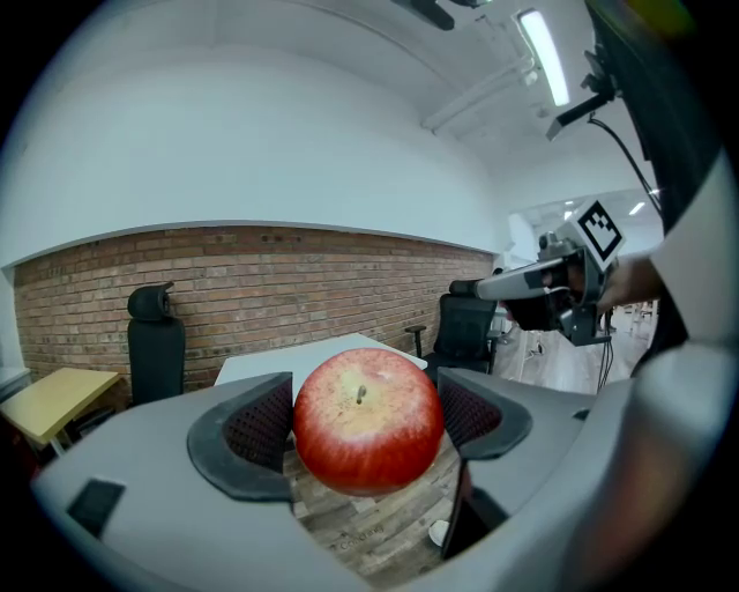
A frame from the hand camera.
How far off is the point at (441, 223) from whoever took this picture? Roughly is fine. About 147 cm
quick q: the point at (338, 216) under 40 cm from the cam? No
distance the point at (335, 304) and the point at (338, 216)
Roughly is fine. About 52 cm
